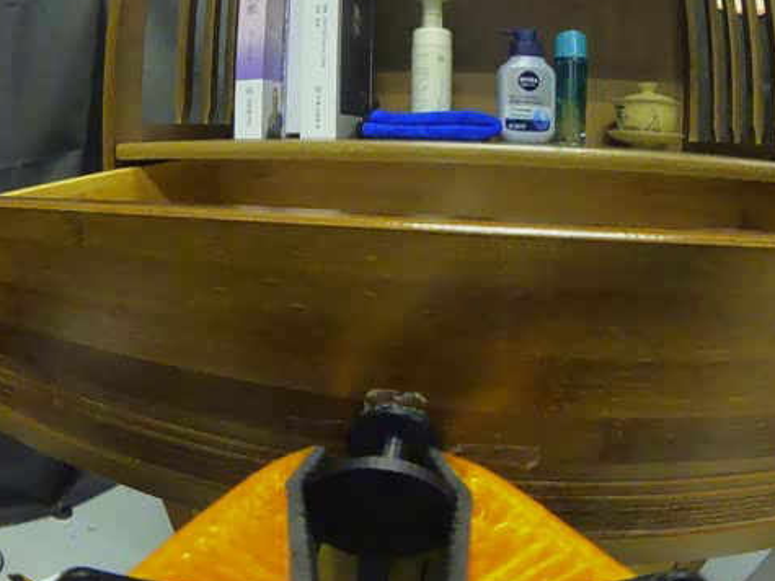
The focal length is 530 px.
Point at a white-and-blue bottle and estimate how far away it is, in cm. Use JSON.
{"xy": [529, 90], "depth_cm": 52.6}
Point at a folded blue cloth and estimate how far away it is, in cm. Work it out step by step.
Pixel: (429, 121)
Opposite edges: (361, 125), (501, 125)
Size in pixels = 501 - 361 = 140 px
Physical size: about 13.6 cm
Depth = focal length * physical size / size in pixels = 530 * 13.6 / 140 = 51.5 cm
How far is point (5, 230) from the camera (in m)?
0.157
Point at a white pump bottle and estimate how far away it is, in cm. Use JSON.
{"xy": [433, 53], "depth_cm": 54.1}
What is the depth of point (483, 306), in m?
0.128
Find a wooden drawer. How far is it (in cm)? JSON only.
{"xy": [477, 337], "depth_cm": 13.1}
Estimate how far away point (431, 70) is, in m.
0.545
